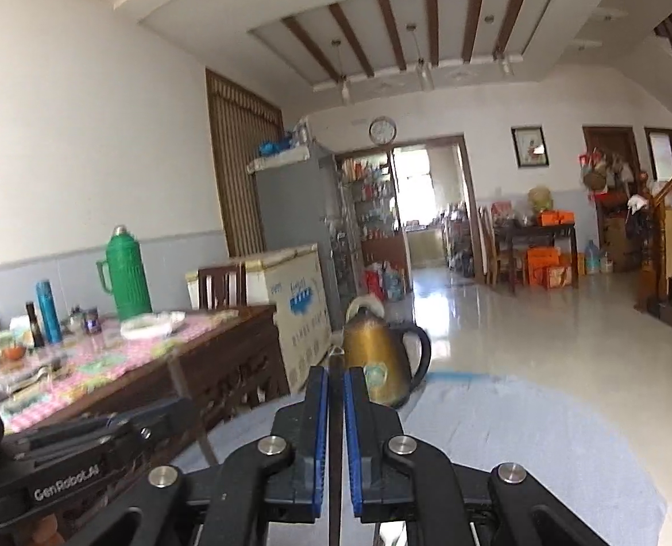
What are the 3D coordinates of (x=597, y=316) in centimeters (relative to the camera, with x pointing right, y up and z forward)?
(227.1, -35.8, 243.2)

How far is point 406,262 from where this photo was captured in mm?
4697

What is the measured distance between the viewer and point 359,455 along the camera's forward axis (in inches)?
3.14

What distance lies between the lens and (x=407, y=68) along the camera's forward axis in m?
3.566

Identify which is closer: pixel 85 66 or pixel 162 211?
pixel 85 66

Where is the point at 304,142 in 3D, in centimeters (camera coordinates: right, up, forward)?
(-28.1, 118.6, 305.5)

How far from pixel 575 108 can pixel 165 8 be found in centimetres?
492.9

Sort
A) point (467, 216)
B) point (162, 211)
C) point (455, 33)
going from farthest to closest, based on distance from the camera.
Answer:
point (467, 216) > point (455, 33) > point (162, 211)

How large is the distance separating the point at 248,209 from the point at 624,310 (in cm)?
356.2

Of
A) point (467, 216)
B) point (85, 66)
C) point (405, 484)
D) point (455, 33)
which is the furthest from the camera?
point (467, 216)

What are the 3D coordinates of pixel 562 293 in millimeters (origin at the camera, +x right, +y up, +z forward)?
(2468, -207, 3274)

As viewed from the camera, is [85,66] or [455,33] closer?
[85,66]

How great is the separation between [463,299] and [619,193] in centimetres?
292.2

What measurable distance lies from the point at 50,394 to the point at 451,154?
16.013 ft

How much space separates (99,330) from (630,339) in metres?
3.090

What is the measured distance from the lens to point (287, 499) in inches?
2.61

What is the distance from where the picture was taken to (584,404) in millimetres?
552

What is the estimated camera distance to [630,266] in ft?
11.034

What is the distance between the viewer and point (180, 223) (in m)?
2.169

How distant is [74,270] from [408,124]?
4275 millimetres

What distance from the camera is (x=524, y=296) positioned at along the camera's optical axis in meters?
3.452

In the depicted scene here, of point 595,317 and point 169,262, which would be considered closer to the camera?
point 169,262

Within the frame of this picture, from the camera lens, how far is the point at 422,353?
791 millimetres
